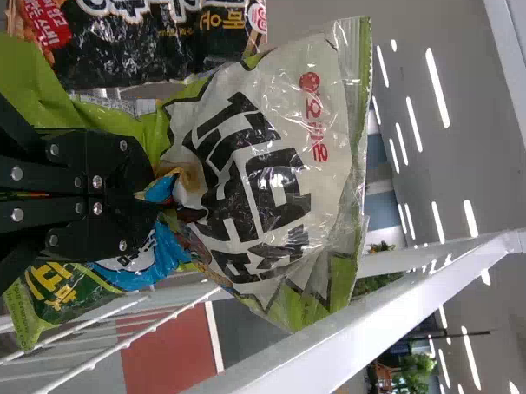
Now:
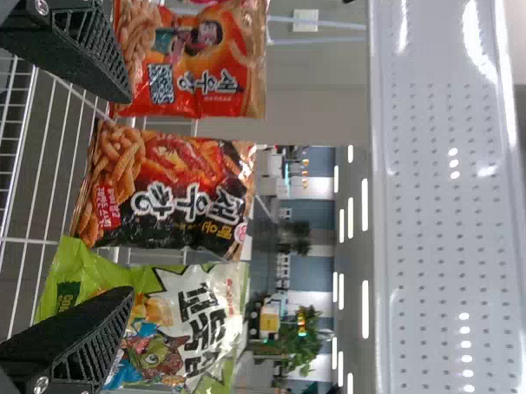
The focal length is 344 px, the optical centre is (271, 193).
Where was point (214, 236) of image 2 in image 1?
[220, 30]
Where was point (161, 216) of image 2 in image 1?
[132, 17]
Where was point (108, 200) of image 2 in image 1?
[42, 5]
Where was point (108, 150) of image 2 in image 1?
out of view
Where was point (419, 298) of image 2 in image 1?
out of view
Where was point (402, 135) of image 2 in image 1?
out of view
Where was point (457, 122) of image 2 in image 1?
out of view
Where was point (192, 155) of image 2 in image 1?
out of view
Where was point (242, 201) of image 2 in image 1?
out of view
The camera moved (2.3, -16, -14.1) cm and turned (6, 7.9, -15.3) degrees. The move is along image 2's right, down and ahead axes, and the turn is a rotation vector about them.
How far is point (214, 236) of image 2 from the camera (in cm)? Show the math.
Same point in image 1: (220, 30)
Lens distortion: small
Without the rotation = (220, 30) rotated by (-6, -7.9, 15.3) degrees = (214, 55)
Shift in y = 55 - 236 = -181 px
Pixels from centre = 55 - 193 = -138 px
Depth = (focal length * move down - pixels from centre * move ahead) / shift = (344 * (-16) - (-138) * (-14.1)) / (-181) = (-5504 - 1945.8) / (-181) = -7449.8 / (-181) = 41.2 cm
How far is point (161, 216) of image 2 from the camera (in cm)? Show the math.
Same point in image 1: (132, 17)
Lens distortion: small
Without the rotation = (132, 17) rotated by (-6, -7.9, 15.3) degrees = (131, 15)
Shift in y = 15 - 216 = -201 px
Pixels from centre = 15 - 193 = -178 px
Depth = (focal length * move down - pixels from centre * move ahead) / shift = (344 * (-16) - (-178) * (-14.1)) / (-201) = (-5504 - 2509.8) / (-201) = -8013.8 / (-201) = 39.9 cm
